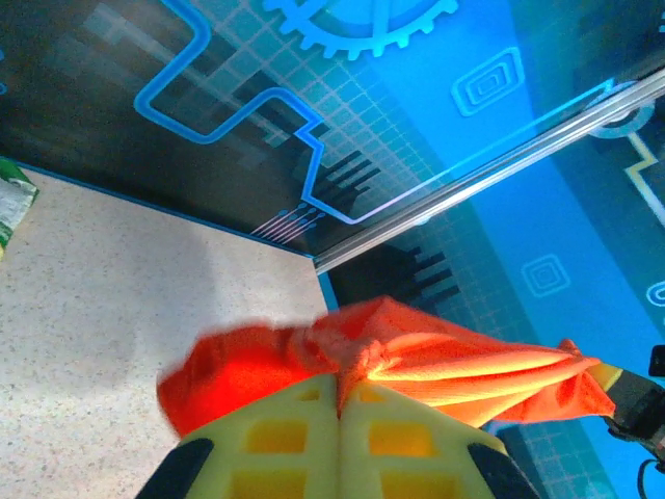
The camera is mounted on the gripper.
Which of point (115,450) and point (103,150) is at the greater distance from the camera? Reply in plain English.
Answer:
Between point (115,450) and point (103,150), the object deeper in the scene is point (103,150).
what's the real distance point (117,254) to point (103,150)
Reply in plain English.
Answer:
From point (117,254) to point (103,150) it is 14.2 cm.
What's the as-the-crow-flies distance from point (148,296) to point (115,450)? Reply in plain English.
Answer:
The vector from point (148,296) to point (115,450) has a length of 20.2 cm.
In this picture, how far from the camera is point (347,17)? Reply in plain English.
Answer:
The distance from the camera to point (347,17) comes out to 48.2 cm.
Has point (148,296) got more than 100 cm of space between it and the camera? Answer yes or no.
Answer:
no
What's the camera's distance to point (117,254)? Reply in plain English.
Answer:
The scene depth at point (117,254) is 55.9 cm.
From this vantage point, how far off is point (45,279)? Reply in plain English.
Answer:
Along the camera's viewing axis, point (45,279) is 46.0 cm out.
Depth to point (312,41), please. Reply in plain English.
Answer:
Seen from the camera, point (312,41) lies at a depth of 49.7 cm.
